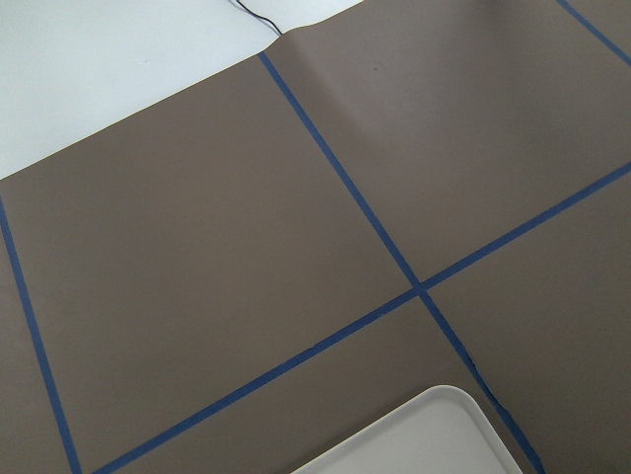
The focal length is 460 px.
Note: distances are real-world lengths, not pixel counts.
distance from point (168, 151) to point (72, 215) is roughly 0.143 m
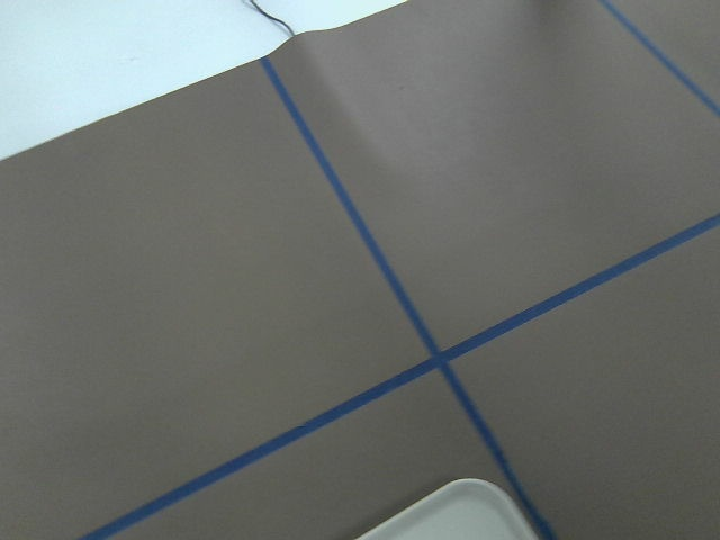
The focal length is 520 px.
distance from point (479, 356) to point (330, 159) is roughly 0.252 m
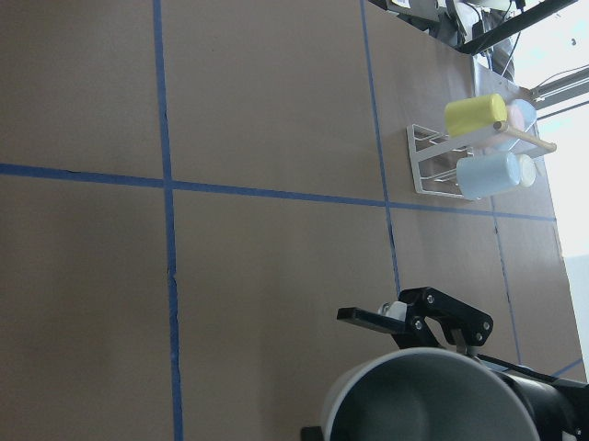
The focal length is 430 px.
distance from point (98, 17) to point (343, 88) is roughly 0.389 m
